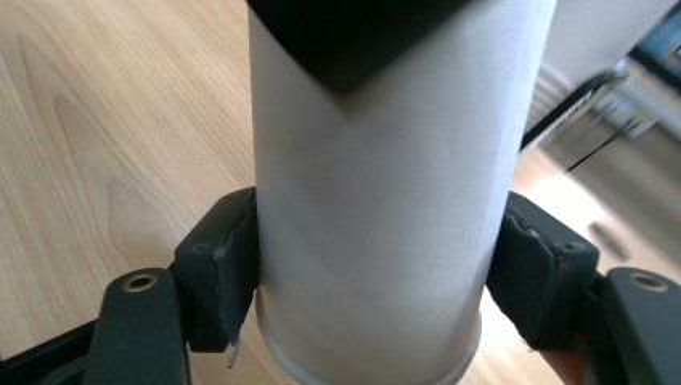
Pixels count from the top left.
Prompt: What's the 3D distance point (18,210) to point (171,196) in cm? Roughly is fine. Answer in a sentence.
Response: It's about 5 centimeters.

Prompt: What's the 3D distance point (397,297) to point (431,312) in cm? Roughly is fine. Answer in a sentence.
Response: It's about 1 centimeter.

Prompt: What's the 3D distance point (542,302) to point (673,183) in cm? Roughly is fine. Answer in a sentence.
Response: It's about 156 centimeters.

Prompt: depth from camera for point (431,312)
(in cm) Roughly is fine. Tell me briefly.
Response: Close to 7 centimeters.

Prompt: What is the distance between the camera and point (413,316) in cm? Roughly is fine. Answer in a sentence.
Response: It's about 7 centimeters away.

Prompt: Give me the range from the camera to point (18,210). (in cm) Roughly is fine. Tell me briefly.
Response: Approximately 13 centimeters.

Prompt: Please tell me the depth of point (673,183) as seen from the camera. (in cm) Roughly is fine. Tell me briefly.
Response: Around 118 centimeters.

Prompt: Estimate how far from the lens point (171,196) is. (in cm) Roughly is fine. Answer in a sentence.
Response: I'd estimate 17 centimeters.

